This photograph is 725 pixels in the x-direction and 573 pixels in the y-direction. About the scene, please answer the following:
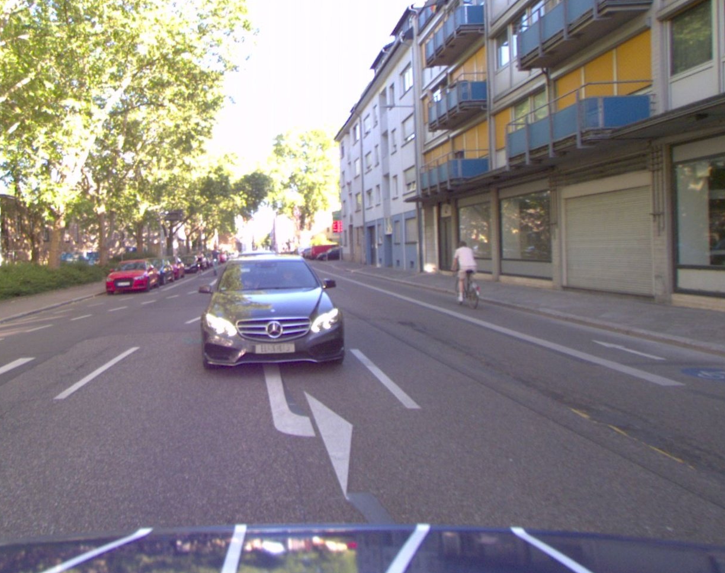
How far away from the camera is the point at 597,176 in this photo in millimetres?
15184

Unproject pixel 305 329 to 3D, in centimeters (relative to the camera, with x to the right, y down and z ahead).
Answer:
(-74, 51, 663)

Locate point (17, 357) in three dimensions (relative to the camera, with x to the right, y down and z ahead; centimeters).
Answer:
(-598, 127, 836)

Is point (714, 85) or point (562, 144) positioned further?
point (562, 144)

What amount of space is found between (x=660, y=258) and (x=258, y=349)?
10.1 metres

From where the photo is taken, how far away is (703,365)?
28.4 feet

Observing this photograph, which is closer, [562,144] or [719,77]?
[719,77]

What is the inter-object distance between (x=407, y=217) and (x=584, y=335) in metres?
21.5

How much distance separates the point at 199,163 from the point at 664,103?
111 ft

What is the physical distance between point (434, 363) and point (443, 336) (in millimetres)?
2501

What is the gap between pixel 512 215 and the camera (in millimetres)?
20762

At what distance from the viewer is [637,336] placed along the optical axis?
10.3 meters

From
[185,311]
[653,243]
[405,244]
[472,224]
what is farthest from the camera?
[405,244]

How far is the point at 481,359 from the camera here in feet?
28.2

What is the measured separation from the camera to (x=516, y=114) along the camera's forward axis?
755 inches

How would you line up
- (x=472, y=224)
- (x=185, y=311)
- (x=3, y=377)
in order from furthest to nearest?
(x=472, y=224), (x=185, y=311), (x=3, y=377)

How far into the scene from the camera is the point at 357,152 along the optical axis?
45.7 metres

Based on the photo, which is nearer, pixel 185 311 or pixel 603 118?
pixel 603 118

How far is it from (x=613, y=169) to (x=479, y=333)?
6343mm

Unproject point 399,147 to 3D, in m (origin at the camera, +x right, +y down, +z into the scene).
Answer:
(1.84, -8.22, 32.61)

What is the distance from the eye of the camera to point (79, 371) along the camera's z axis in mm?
7275

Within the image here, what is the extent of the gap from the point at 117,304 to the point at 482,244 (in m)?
15.5

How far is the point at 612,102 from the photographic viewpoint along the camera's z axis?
12.7 meters
